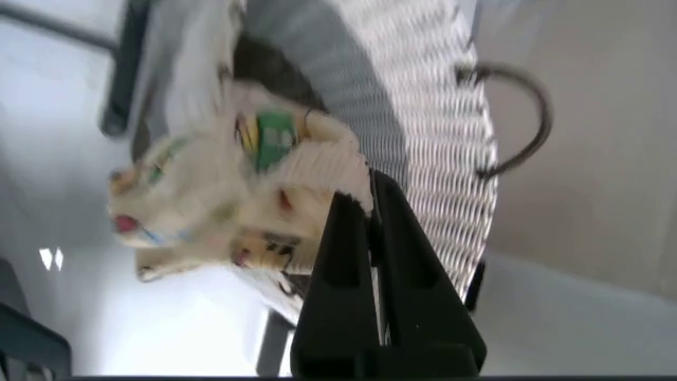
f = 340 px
> So how far away from us is pixel (491,271) in this picture? Answer in cm.
122 centimetres
> So how far away from us is pixel (637,249) in this picture? Answer in cm.
80 centimetres
> So how far away from us is pixel (532,296) in this picture? Answer in cm.
111 centimetres
> So how far away from us is pixel (249,354) in this picture? Answer in cm.
82 centimetres
> So how far away from us is pixel (49,28) in this picture? Answer in cm.
49 centimetres
> So how far away from us is pixel (57,270) in this picture? Answer in cm.
55 centimetres
> What's the camera depth reading for pixel (603,265)? Answer in cm.
84 centimetres
